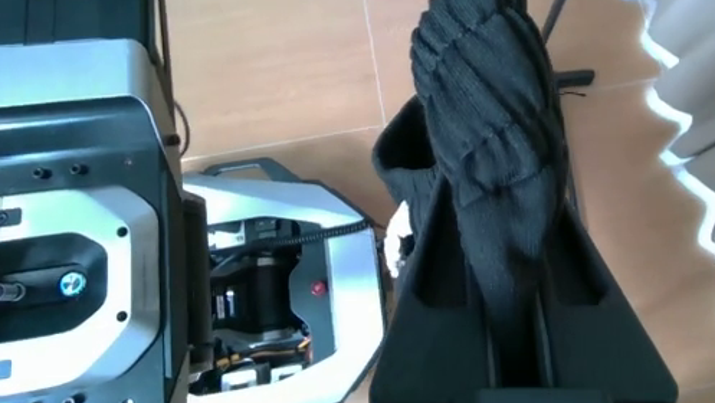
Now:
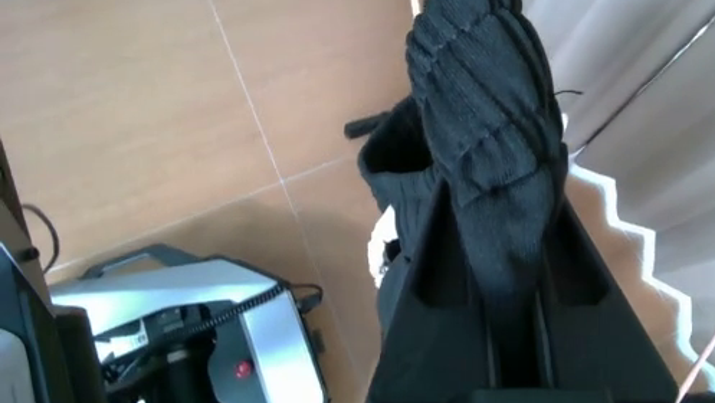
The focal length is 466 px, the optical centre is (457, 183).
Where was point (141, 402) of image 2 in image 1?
[230, 292]
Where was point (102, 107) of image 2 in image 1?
[245, 24]
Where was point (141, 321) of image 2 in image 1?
[242, 223]
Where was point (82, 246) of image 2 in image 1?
[207, 146]
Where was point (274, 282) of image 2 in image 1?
[360, 218]
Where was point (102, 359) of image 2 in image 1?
[209, 247]
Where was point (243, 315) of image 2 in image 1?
[328, 241]
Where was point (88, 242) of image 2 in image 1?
[212, 143]
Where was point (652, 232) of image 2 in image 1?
out of view
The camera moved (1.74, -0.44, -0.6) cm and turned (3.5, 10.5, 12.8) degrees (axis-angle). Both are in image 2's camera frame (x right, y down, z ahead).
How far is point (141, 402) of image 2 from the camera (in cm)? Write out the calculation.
Match in image 1: (230, 292)
Lens distortion: small
Corrected for the turn = (230, 292) rotated by (-3.5, -10.5, -12.8) degrees = (146, 401)
Disparity in x = 146 - 141 = 5 px, too small to triangulate
Depth ≈ 79.3 cm
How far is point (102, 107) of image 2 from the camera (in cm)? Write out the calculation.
Match in image 1: (245, 24)
Lens distortion: small
Corrected for the turn = (245, 24) rotated by (-3.5, -10.5, -12.8) degrees = (105, 104)
Disparity in x = 105 - 102 = 3 px, too small to triangulate
Depth ≈ 122.3 cm
